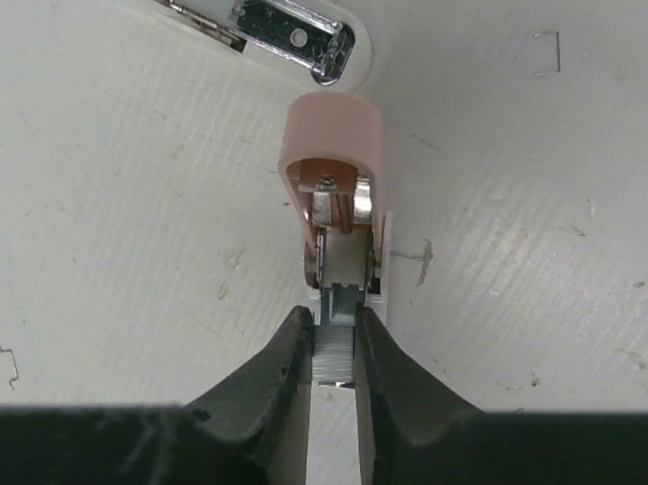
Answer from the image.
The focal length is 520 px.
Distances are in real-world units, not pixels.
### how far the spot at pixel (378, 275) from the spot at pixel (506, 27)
They're about 8.7 cm apart.

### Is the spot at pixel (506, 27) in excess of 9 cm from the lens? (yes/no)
yes

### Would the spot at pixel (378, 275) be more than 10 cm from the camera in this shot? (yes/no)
yes

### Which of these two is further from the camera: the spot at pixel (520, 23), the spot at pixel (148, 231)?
The spot at pixel (148, 231) is more distant.

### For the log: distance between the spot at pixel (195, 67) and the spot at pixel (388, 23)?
That's roughly 6.6 cm.

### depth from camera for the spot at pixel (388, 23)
That's 16.7 cm.

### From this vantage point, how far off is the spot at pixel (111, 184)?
It's roughly 19.0 cm from the lens.

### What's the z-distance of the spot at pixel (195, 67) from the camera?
About 17.9 cm.

